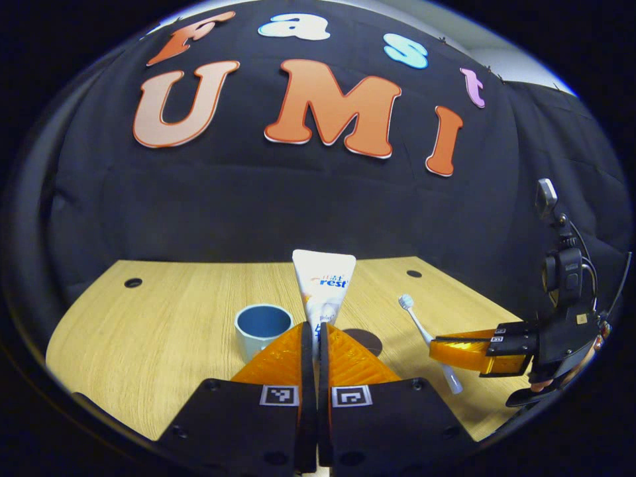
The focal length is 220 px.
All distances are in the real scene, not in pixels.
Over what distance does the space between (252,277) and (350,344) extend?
564 mm

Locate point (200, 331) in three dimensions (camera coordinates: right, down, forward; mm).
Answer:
(-252, 226, 362)

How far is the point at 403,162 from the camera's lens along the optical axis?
2.016ft

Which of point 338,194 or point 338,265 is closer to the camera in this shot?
point 338,265

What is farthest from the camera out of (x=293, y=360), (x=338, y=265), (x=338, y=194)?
(x=338, y=194)

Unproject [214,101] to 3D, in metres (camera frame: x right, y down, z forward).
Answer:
(-0.289, -0.441, 0.421)

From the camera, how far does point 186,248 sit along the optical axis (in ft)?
1.892

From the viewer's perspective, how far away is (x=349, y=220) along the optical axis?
26.10 inches

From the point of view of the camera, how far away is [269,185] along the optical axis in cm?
56.5

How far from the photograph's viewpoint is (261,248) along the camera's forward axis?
2.079 feet

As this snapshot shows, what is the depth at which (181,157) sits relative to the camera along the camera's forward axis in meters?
0.468

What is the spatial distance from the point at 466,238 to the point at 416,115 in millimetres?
610

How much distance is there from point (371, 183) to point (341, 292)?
0.553 metres

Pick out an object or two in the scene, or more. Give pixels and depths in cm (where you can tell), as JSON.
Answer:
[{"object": "brush", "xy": [422, 326]}, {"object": "desk", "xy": [156, 350], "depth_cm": 26.8}, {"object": "paste", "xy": [323, 283], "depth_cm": 15.3}]

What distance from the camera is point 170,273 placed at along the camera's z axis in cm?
55.9

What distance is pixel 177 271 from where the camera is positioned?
0.576 m

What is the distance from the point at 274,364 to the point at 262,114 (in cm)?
61.1

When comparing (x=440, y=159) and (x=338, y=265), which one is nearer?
(x=338, y=265)
